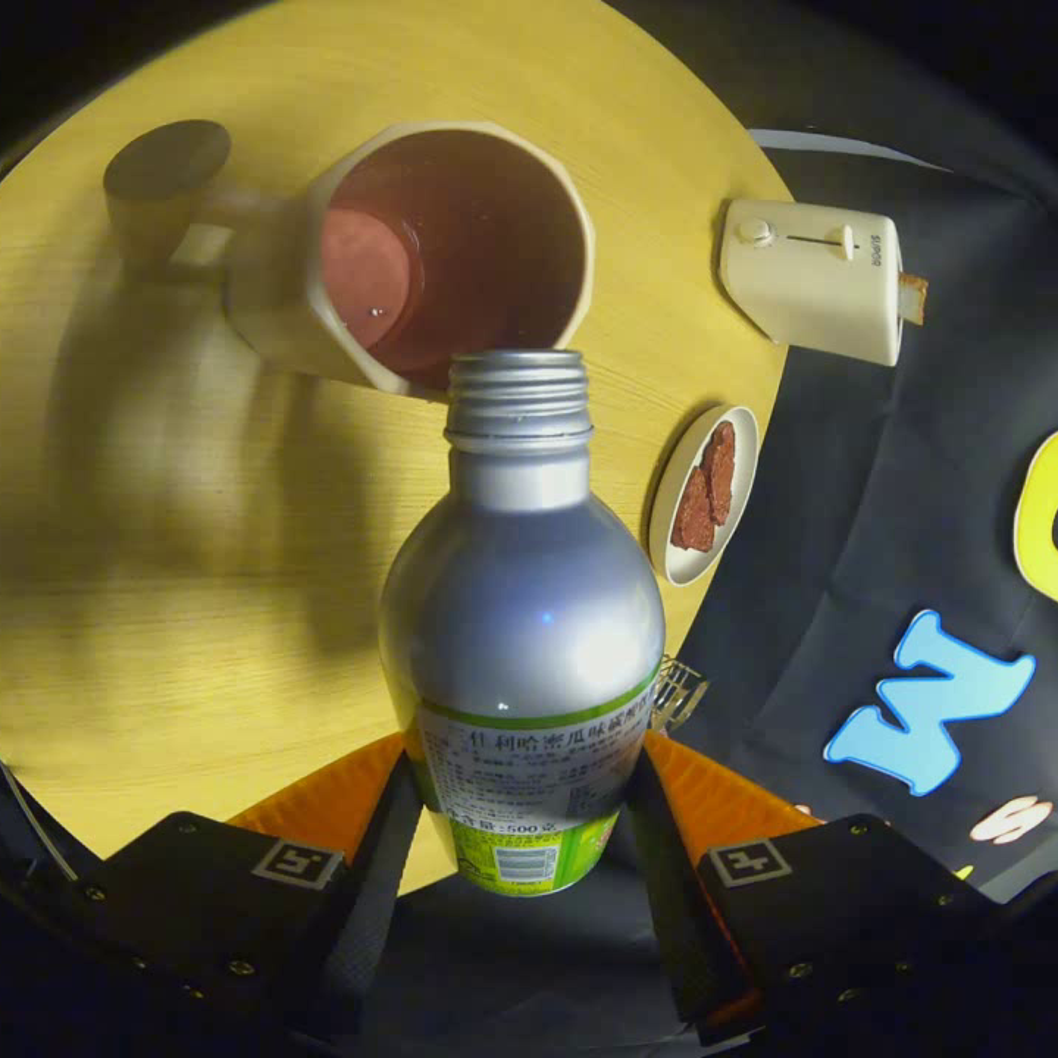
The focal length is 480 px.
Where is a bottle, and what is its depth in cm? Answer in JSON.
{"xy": [522, 600], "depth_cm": 8.1}
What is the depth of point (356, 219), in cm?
14.2
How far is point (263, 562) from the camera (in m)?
0.21
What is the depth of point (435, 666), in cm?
8.4
